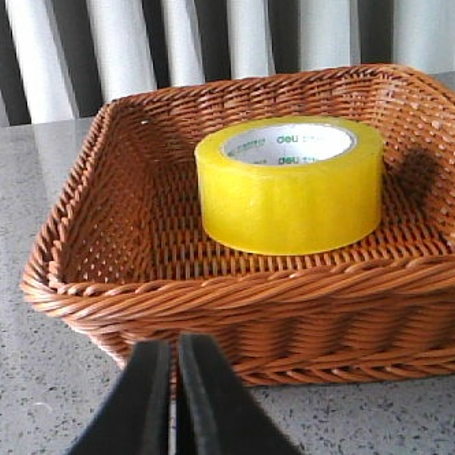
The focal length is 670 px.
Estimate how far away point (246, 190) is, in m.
0.379
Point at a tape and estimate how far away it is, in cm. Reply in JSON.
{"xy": [288, 185], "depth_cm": 36.6}
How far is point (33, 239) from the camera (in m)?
0.476
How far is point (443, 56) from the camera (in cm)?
76.4
